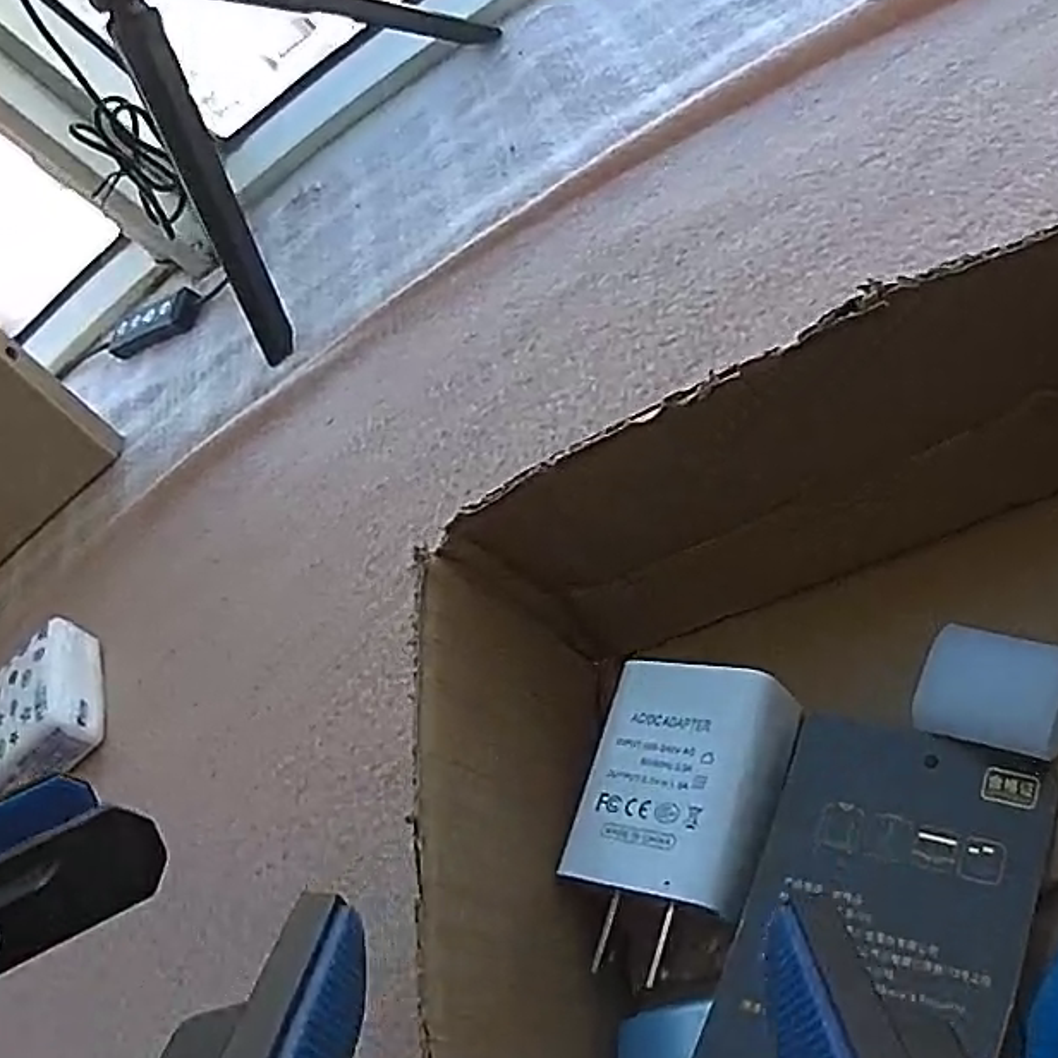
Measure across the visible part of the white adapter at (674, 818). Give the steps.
Actual size ≈ 3.6 cm
Opposite edges: (583, 789), (759, 845)
Size in pixels = √((759 − 583)² + (845 − 789)²) = 185 px
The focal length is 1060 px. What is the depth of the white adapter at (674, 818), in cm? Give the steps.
Distance from the camera = focal length × actual size ÷ size in pixels = 1060 × 3.6 ÷ 185 = 20.6 cm
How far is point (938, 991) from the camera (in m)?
0.16
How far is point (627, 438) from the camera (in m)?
0.20
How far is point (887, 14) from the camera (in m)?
0.30
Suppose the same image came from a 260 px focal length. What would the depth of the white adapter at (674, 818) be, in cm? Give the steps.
Distance from the camera = focal length × actual size ÷ size in pixels = 260 × 3.6 ÷ 185 = 5.1 cm
